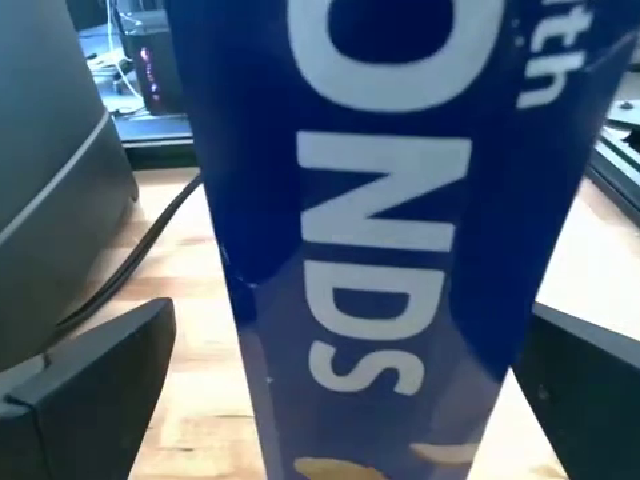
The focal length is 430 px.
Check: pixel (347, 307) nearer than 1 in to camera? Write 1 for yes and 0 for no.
0
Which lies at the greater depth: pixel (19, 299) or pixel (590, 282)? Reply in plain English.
It's pixel (590, 282).
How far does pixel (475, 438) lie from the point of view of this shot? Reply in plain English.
3.5 in, roughly.
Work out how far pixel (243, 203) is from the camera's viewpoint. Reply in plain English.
Roughly 2.2 in.
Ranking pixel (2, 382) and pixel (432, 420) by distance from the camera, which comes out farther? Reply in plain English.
I think pixel (432, 420).
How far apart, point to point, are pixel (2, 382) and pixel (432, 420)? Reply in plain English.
It comes to 2.9 in.
